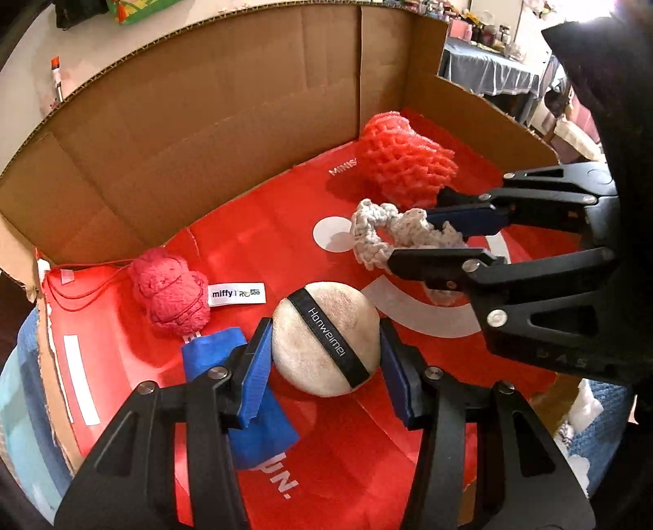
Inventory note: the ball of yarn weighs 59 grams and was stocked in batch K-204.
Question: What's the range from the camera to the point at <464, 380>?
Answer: Approx. 4.7 inches

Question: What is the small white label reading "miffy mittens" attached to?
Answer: The ball of pinkish-red yarn

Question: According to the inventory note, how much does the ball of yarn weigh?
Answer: 59 grams

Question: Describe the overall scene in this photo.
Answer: Black gripper jaws reach into a cardboard box with a red printed sheet at the bottom. Inside are a ball of pinkish-red yarn, a coral textured bundle, a piece of blue material and a round cream pad with a black band. A second black gripper on the right is by a whitish knotted loop, and a cluttered room shows beyond the box.

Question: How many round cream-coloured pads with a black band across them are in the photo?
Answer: There is one.

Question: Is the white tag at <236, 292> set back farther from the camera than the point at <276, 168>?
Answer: No

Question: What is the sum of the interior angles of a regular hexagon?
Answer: The interior angles of a regular hexagon add up to 720 degrees.

